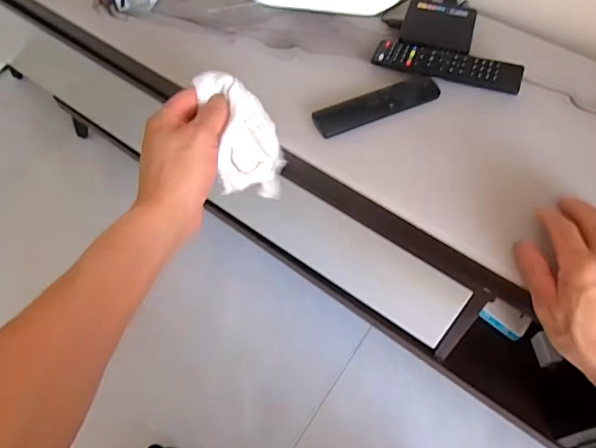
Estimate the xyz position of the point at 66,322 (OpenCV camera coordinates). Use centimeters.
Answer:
(-14.1, 5.9, 30.8)

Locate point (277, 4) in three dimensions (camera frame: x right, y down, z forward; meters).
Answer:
(-0.027, -0.297, 0.613)

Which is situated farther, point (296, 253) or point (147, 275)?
point (296, 253)

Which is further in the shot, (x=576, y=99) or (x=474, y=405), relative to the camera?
(x=474, y=405)

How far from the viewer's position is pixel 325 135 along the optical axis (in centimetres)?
49.9

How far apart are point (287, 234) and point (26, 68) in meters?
0.850

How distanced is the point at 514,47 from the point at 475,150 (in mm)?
180

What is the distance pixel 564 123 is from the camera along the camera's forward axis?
49.3cm

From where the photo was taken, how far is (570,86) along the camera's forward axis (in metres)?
0.519

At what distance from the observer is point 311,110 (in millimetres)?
520

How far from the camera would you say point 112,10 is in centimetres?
62.5

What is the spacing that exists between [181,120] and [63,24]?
368 mm

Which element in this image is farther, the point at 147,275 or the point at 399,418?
the point at 399,418

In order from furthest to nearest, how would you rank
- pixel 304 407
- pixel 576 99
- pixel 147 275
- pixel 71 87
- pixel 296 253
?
pixel 71 87, pixel 304 407, pixel 296 253, pixel 576 99, pixel 147 275

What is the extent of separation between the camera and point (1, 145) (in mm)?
1293

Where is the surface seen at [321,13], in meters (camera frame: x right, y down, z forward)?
(0.032, -0.282, 0.605)

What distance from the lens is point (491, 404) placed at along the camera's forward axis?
2.167 feet

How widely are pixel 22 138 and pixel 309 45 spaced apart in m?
1.061

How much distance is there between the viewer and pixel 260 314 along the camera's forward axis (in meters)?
0.849

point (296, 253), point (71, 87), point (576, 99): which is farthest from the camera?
point (71, 87)

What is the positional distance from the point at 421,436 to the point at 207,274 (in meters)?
0.442

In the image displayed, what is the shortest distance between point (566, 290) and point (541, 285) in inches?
0.96

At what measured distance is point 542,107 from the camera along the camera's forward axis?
19.80 inches
